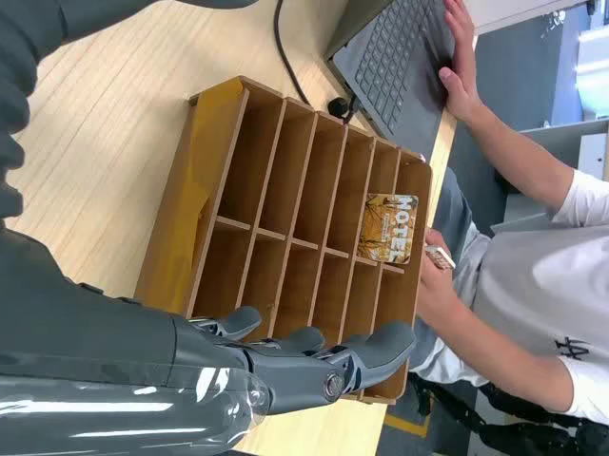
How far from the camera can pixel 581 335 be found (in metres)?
0.697

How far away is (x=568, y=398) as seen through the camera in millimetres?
647

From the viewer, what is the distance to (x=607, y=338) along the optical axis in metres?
0.676

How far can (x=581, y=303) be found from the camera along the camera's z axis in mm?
701

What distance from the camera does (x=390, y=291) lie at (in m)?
0.345
